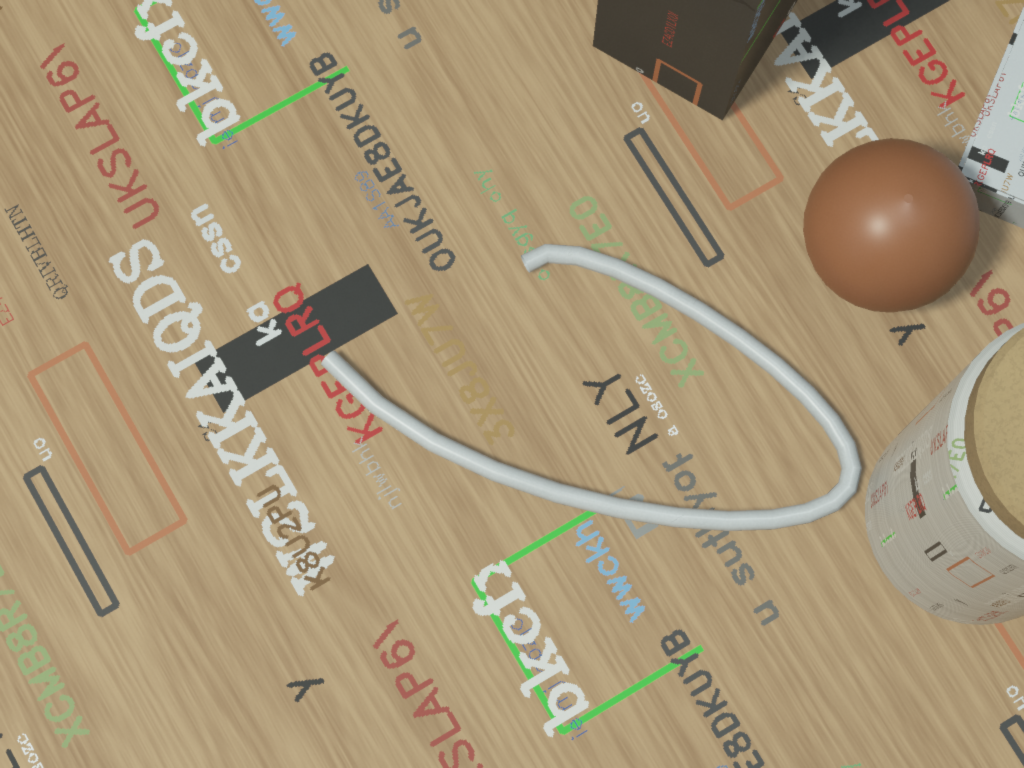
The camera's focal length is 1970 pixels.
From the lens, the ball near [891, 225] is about 24.2 inches away.
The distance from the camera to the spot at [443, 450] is 25.5 inches.
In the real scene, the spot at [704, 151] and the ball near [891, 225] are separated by 3.4 inches, point to point.
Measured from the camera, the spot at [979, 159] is 25.8 inches away.
